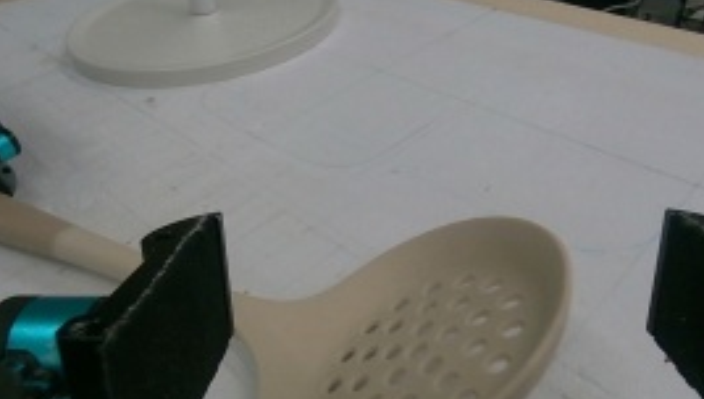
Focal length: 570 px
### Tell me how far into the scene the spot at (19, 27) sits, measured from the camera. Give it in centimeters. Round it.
51 centimeters

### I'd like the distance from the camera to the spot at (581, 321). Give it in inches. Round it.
8 inches

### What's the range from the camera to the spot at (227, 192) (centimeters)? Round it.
28 centimeters

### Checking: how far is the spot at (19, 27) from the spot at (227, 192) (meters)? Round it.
0.35 meters

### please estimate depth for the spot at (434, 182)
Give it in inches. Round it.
11 inches

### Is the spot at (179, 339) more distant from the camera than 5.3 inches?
no

